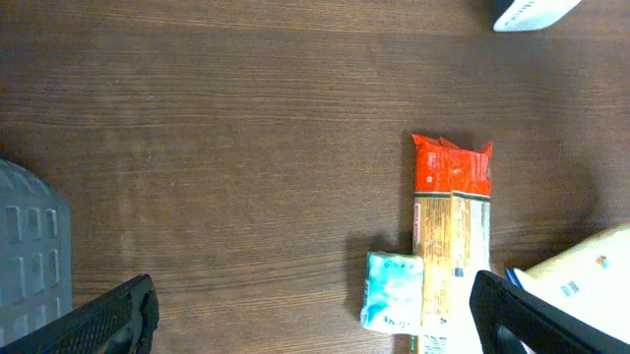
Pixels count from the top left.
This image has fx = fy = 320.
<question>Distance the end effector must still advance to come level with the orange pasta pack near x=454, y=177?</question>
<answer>22.8 centimeters.</answer>
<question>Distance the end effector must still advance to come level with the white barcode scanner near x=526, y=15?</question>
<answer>34.9 centimeters.</answer>
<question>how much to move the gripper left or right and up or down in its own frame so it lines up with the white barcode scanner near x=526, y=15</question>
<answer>Right by 24.7 centimeters and up by 8.1 centimeters.</answer>
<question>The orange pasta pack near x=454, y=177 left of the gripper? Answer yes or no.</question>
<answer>No.</answer>
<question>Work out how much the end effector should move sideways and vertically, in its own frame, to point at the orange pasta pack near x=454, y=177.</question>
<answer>Right by 14.4 centimeters and down by 7.3 centimeters.</answer>
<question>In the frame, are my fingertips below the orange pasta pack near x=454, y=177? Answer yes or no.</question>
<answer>Yes.</answer>
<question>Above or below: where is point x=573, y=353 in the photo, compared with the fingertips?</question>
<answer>Below.</answer>
